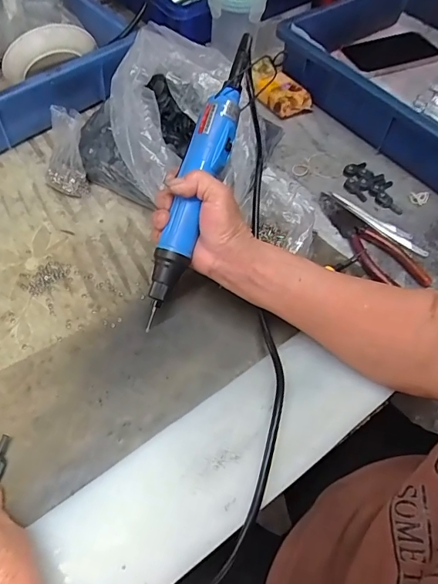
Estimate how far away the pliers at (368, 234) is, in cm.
48.4
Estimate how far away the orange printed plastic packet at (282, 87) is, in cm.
60.5
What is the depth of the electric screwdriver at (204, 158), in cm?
40.1
